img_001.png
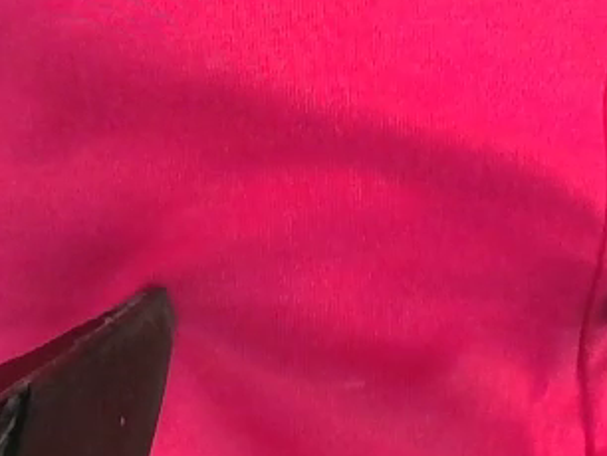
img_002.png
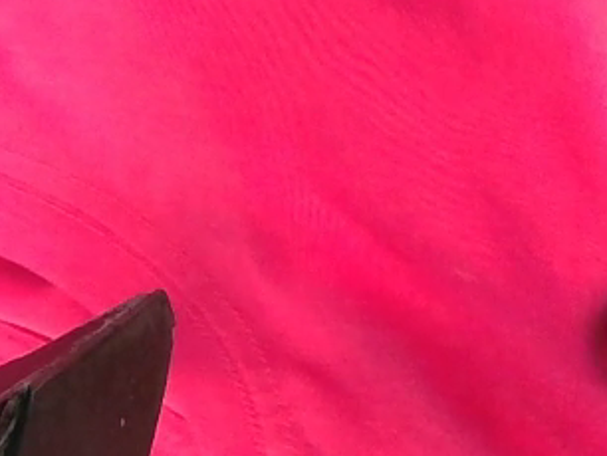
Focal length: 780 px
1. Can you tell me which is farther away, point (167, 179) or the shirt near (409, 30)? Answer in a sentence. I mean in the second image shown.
Point (167, 179) is deeper.
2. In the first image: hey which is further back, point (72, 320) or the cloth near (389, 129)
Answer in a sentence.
Point (72, 320) is further away.
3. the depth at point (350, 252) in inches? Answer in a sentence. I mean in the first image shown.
Point (350, 252) sits about 6 in away.
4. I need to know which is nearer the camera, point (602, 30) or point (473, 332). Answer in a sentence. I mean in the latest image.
The nearer one is point (602, 30).
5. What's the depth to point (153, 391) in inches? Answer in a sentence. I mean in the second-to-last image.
Its depth is about 6 in.
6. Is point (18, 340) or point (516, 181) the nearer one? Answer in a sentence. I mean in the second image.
The closer one is point (516, 181).
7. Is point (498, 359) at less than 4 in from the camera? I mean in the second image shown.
no
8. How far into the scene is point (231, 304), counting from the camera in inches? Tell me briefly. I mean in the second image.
Depth: 7 in.
